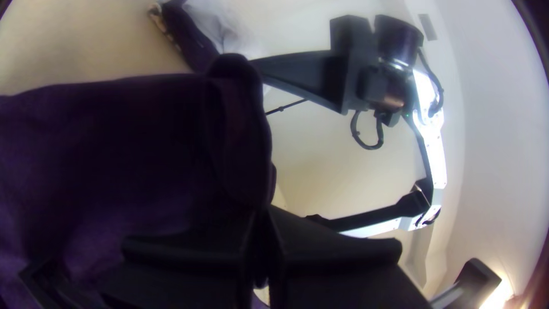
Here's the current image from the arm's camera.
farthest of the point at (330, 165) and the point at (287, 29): point at (330, 165)
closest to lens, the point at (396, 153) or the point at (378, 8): point at (378, 8)
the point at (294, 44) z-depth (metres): 1.42
